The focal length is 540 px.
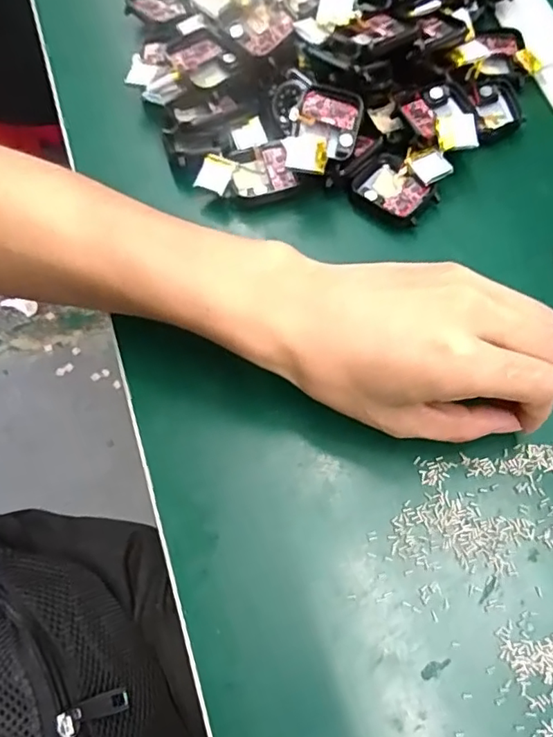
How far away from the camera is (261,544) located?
0.812 ft

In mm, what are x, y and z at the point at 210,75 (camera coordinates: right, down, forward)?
(-35, -167, 371)

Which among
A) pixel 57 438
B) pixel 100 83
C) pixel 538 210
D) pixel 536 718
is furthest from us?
pixel 57 438

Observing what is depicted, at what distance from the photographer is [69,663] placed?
27.4 cm

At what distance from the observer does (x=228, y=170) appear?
34.3cm

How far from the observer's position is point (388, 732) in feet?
0.66

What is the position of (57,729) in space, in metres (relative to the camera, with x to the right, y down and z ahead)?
(-0.109, 0.178, 0.253)

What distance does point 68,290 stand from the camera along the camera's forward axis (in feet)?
0.91

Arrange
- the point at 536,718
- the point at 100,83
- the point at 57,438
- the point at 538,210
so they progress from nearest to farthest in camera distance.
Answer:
the point at 536,718 → the point at 538,210 → the point at 100,83 → the point at 57,438

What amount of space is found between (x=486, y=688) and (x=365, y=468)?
0.11 meters

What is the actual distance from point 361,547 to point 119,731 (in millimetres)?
169

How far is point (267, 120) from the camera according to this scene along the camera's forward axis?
36.9cm

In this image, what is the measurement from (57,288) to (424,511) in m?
0.20

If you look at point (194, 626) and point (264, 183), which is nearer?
point (194, 626)

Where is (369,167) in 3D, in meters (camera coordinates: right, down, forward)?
(0.056, -0.112, 0.342)

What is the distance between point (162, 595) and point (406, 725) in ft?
0.67

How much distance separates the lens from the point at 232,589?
23.9 centimetres

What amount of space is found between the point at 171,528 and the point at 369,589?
0.324ft

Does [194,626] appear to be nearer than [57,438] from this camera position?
Yes

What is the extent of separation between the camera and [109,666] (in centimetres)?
29.1

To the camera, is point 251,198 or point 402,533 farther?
point 251,198

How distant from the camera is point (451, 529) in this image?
240 millimetres

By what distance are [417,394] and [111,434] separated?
92.9 cm
